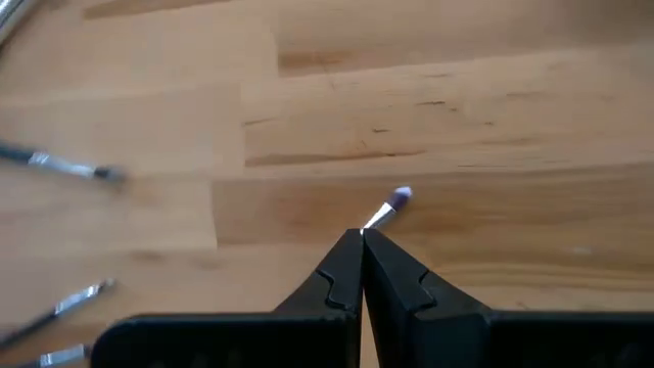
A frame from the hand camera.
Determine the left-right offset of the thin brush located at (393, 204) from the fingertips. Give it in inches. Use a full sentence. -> To line the gripper up with the thin brush located at (393, 204), it needs to move 0.9 inches right.
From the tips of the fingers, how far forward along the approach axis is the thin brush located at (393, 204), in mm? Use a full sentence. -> For the fingertips to be even with the thin brush located at (393, 204), the arm must advance 66 millimeters.
